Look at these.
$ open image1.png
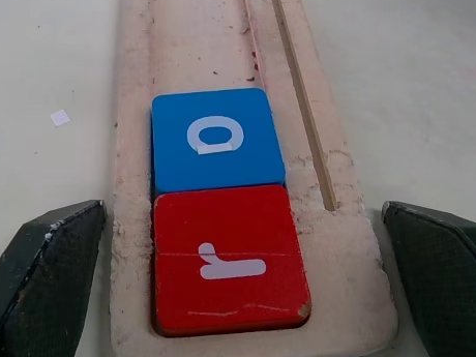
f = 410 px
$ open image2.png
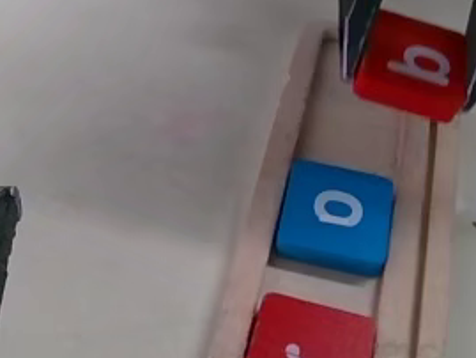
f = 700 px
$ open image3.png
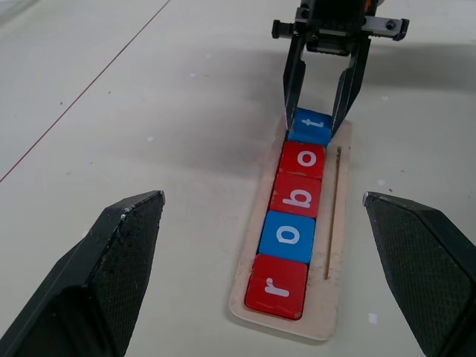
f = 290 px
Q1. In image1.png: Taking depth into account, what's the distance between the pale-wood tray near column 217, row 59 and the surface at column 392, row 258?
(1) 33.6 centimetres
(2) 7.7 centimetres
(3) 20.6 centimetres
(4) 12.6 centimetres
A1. 2

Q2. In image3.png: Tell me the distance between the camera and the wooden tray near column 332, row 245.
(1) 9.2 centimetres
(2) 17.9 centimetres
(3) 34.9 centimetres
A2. 2

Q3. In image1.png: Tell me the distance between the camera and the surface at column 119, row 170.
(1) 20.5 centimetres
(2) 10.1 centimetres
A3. 2

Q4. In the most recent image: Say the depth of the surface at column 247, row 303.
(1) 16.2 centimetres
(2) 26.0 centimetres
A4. 1

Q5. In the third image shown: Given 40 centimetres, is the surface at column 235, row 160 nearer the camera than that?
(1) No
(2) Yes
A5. 2

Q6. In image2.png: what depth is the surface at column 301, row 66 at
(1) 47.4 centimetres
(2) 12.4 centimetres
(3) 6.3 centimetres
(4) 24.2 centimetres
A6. 4

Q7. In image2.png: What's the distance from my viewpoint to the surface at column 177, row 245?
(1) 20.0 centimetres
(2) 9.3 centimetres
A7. 1

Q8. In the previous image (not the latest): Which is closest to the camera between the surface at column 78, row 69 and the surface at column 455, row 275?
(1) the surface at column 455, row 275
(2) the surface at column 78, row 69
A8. 1

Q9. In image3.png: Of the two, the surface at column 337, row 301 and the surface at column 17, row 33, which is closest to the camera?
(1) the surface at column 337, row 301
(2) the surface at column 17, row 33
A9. 1

